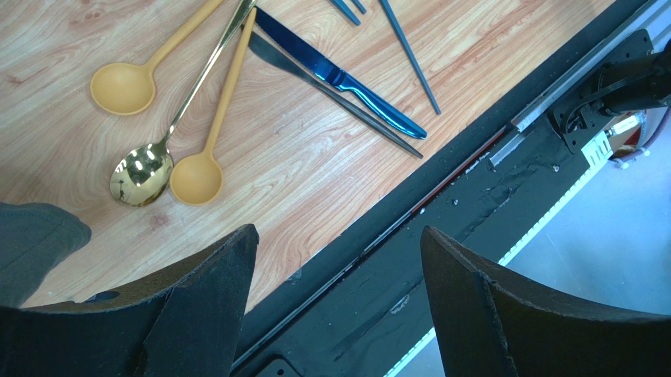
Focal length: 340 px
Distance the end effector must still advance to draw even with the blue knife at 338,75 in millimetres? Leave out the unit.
212
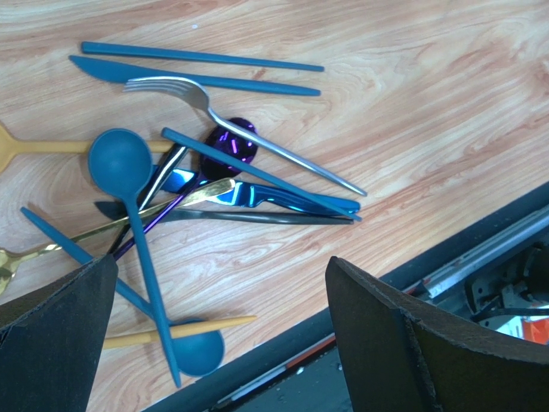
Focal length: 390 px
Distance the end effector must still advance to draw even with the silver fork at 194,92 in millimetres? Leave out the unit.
157
